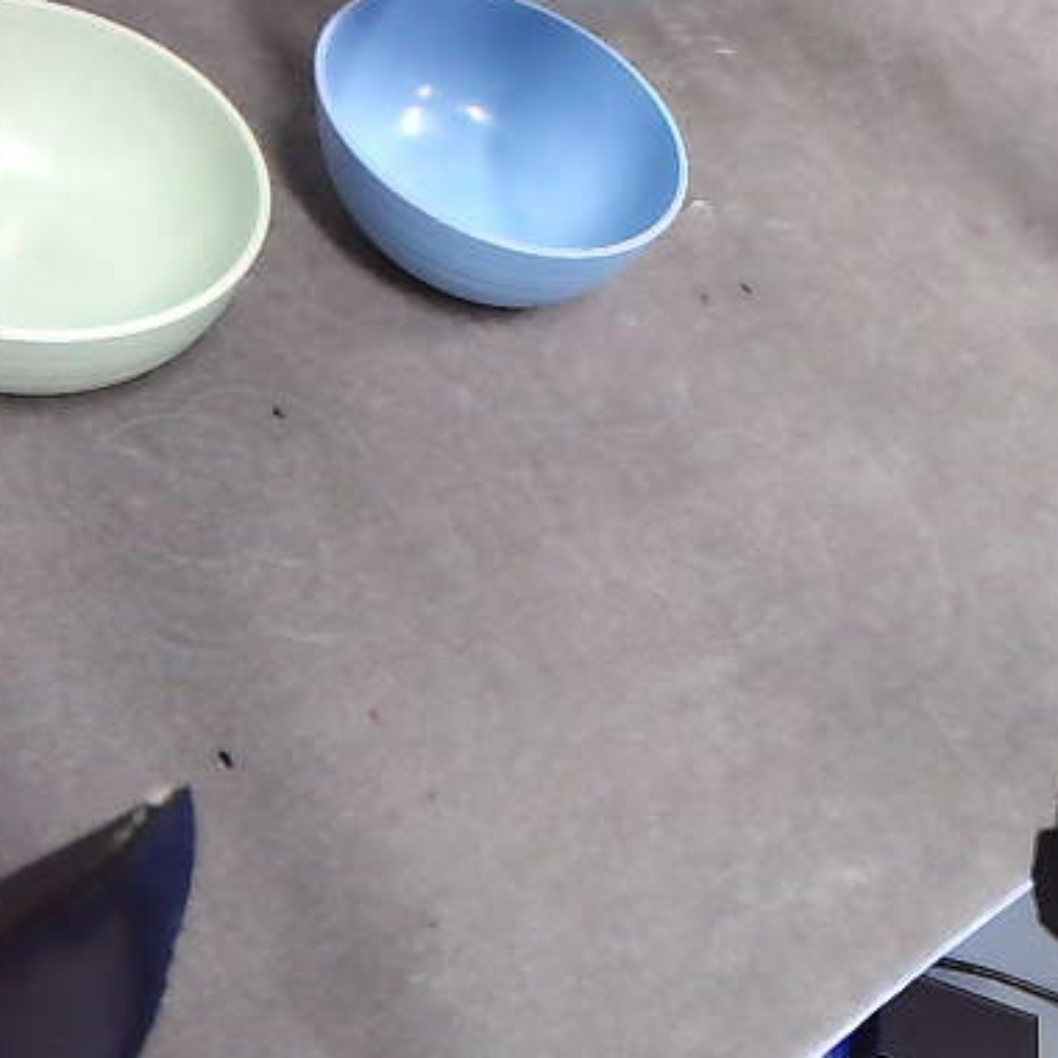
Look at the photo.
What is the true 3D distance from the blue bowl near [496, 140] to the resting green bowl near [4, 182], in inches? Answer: ~7.2 in
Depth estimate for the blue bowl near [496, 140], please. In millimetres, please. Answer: 500 mm or so.
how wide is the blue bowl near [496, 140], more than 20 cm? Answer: Nope.
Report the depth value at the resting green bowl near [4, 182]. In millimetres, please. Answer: 402 mm, roughly.
